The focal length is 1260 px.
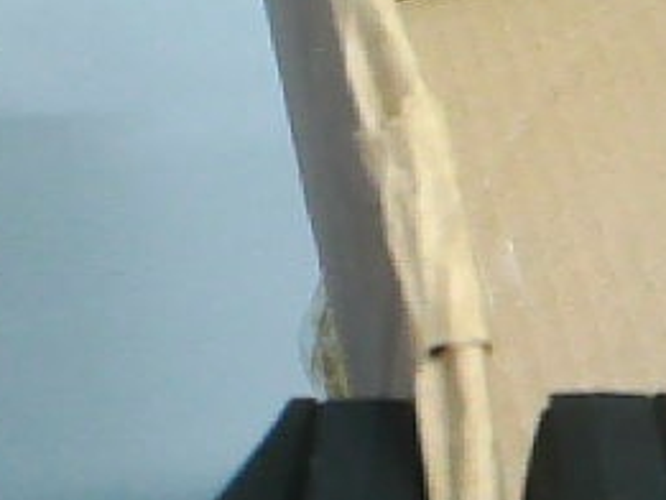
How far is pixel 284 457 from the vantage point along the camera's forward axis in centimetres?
10.3

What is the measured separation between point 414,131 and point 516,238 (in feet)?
0.742

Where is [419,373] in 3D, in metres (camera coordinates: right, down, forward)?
(0.007, 0.010, 0.101)

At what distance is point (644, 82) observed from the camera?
1.048 ft

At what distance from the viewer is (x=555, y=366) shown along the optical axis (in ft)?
1.026

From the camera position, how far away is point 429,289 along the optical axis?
0.334ft

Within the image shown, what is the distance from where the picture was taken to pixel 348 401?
0.109 meters

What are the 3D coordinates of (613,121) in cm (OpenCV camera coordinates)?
(7.2, -3.3, 31.9)

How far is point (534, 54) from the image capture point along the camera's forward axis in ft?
1.073

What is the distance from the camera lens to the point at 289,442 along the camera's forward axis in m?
0.105

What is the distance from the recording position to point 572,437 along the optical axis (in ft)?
0.332

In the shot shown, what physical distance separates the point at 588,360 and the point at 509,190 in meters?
0.052

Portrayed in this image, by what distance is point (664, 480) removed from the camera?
96mm

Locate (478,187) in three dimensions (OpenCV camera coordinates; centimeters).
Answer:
(3.9, -1.7, 33.9)
